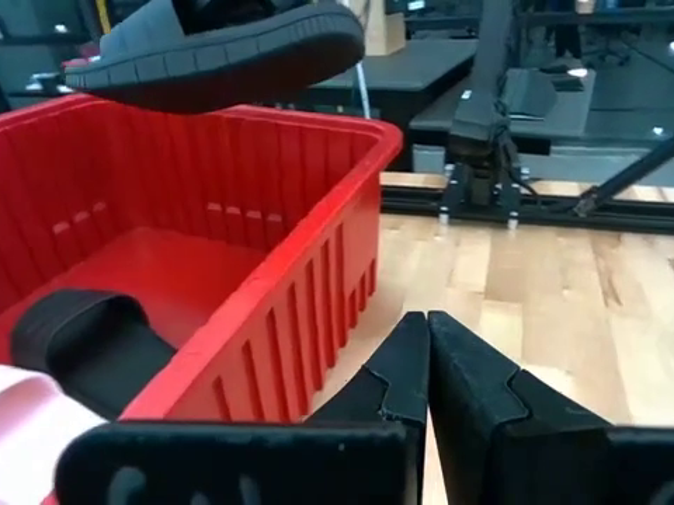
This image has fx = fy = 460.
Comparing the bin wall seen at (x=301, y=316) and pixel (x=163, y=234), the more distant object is pixel (x=163, y=234).
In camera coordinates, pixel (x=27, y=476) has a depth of 35.4 centimeters.
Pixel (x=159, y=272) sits 64.0 centimeters from the camera.
